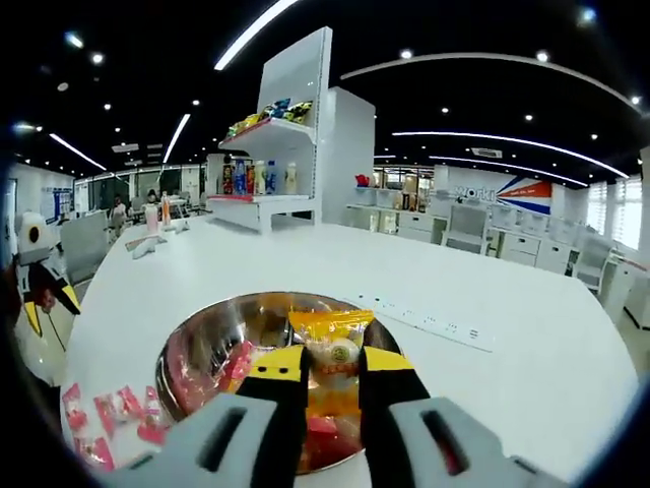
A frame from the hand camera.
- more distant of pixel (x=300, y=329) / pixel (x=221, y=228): pixel (x=221, y=228)
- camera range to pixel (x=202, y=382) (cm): 13.7
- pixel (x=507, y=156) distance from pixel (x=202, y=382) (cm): 722.5
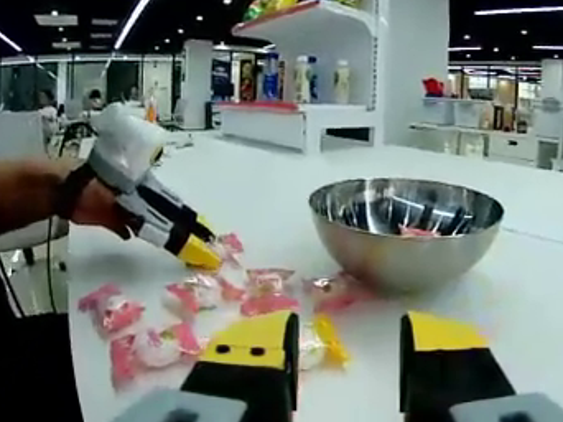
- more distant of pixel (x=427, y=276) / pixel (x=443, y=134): pixel (x=443, y=134)
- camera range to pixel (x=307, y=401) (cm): 21.1
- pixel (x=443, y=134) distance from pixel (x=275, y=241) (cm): 267.7
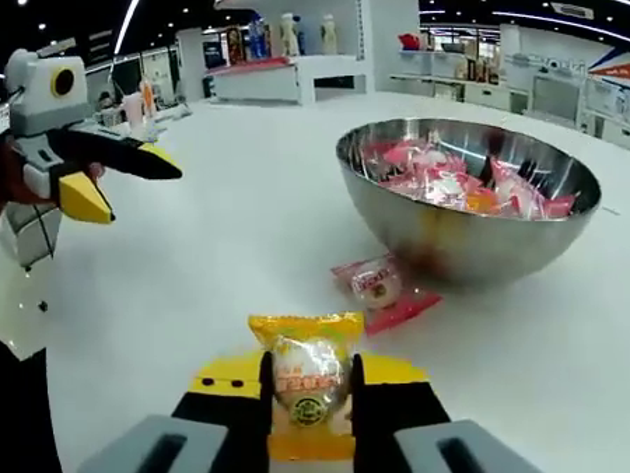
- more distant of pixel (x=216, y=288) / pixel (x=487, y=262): pixel (x=216, y=288)
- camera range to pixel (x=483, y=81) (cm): 191.5
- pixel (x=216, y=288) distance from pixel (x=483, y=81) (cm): 260.0
